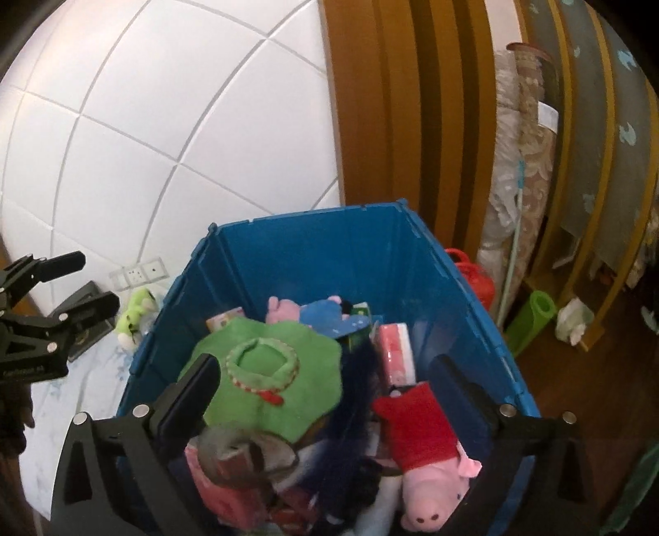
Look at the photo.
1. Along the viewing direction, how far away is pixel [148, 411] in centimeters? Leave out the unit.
6.1
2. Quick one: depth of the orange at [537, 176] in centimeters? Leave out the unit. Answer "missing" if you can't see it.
missing
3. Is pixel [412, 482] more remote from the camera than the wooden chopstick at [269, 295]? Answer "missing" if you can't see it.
missing
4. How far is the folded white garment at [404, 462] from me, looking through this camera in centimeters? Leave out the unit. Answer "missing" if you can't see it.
missing
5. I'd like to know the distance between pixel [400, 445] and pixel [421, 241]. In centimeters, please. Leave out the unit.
28.8
